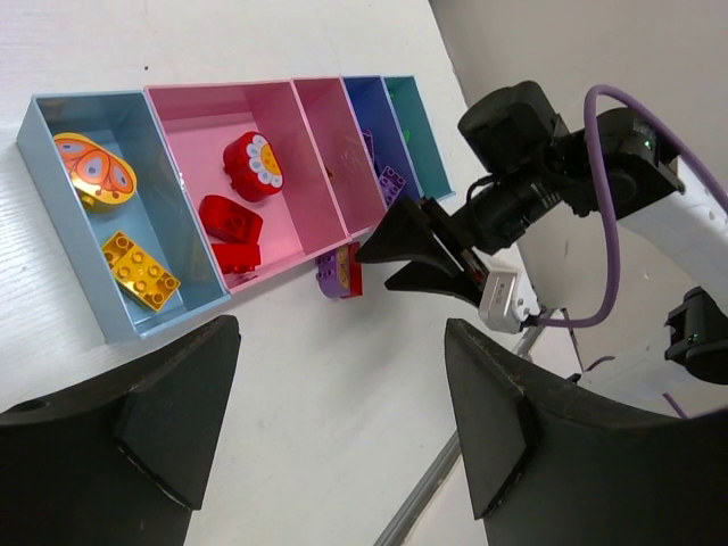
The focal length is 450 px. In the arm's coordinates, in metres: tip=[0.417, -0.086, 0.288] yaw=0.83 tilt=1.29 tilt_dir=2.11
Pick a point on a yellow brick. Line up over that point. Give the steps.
Yellow brick: pixel (140, 270)
Where the gripper would land: (98, 370)
Gap right in the picture ≈ 0.012 m
Gap up in the picture ≈ 0.077 m
Picture right, in the arm's axes = (cos(yaw), sin(yaw)) = (cos(0.83), sin(0.83)) = (0.675, 0.738)
Picture up, in the arm's axes = (-sin(yaw), cos(yaw)) = (-0.738, 0.675)
Move = gap right * picture right + gap up * picture up = 0.012 * (0.675, 0.738) + 0.077 * (-0.738, 0.675) = (-0.049, 0.061) m
New position = tip + move = (0.417, -0.086) + (-0.049, 0.061) = (0.368, -0.025) m
Length of the move = sqrt((-0.049)^2 + 0.061^2) = 0.078 m
Lined up to begin with (within 0.02 m)? 0.078 >= 0.02, so no
